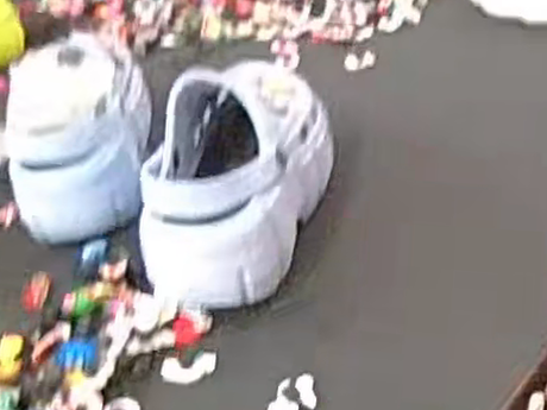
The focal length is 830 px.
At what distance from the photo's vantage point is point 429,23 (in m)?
0.935

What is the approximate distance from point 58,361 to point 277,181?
18.2 cm

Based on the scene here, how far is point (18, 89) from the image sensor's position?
668mm

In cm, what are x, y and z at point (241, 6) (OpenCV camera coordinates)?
(-3.9, -24.4, 101.5)

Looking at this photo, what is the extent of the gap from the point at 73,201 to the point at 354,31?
42.2cm

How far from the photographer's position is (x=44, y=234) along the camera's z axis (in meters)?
0.660

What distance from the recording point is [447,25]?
92.9 cm

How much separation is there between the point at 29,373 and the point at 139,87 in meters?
0.345

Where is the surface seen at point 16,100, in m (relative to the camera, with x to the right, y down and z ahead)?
(-0.202, -0.083, 0.666)

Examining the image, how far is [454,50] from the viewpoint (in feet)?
3.007

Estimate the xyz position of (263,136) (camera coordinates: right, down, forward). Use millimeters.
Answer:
(-7, -48, 576)

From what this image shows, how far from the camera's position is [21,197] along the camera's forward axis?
0.657 metres

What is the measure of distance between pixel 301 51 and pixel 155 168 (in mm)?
385

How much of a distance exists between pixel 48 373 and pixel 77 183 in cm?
17.2

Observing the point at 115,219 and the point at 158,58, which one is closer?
the point at 115,219

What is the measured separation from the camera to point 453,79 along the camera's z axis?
2.977ft

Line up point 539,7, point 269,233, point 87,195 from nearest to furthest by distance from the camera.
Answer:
point 269,233, point 87,195, point 539,7

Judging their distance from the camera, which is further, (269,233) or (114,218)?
(114,218)

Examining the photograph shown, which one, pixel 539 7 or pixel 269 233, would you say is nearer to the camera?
pixel 269 233

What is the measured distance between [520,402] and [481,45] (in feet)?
1.704

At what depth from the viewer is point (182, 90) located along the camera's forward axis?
23.59 inches

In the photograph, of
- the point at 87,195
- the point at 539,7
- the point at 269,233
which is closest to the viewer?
the point at 269,233

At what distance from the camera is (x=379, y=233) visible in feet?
2.546
